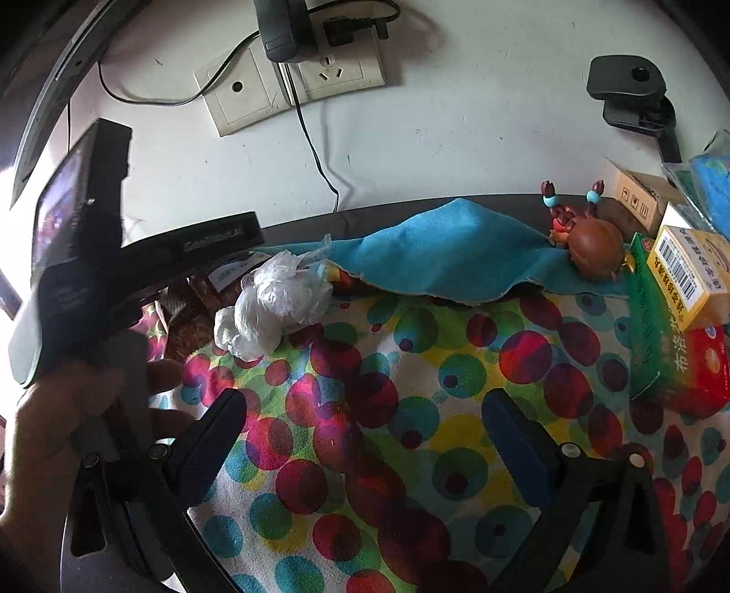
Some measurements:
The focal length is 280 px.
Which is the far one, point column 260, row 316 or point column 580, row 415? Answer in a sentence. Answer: When point column 260, row 316 and point column 580, row 415 are compared by camera distance, the farther is point column 260, row 316.
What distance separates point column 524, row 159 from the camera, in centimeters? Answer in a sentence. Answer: Point column 524, row 159 has a depth from the camera of 21.1 centimetres.
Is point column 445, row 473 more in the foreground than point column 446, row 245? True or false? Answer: true
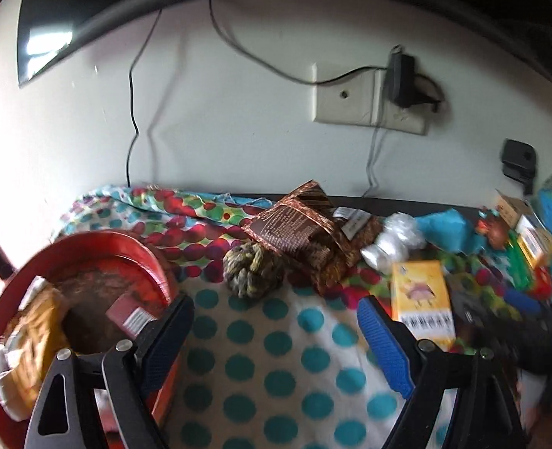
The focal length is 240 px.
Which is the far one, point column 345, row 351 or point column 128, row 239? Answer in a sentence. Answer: When point column 345, row 351 and point column 128, row 239 are compared by camera distance, the farther is point column 128, row 239.
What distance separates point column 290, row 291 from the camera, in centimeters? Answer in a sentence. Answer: Point column 290, row 291 has a depth from the camera of 22.5 centimetres.
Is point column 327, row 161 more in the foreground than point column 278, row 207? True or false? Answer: false
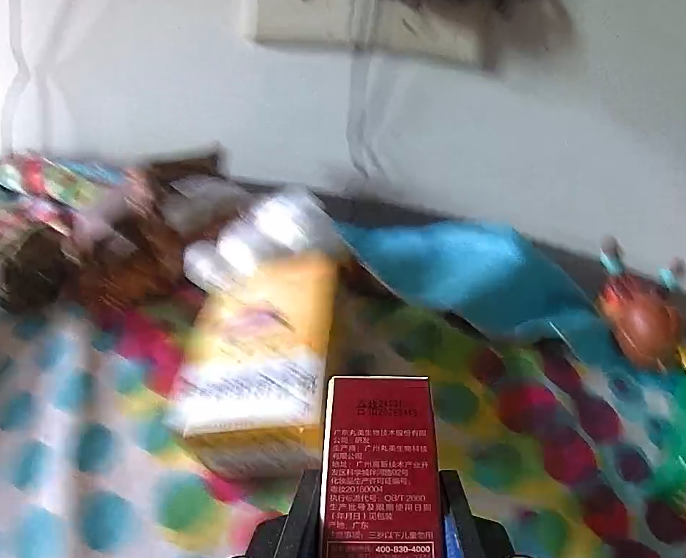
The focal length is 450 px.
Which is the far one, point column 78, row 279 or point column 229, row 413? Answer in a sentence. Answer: When point column 78, row 279 and point column 229, row 413 are compared by camera distance, the farther is point column 78, row 279.
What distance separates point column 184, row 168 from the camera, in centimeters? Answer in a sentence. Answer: Point column 184, row 168 has a depth from the camera of 27.5 centimetres.
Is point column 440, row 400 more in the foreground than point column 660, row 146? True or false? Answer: true
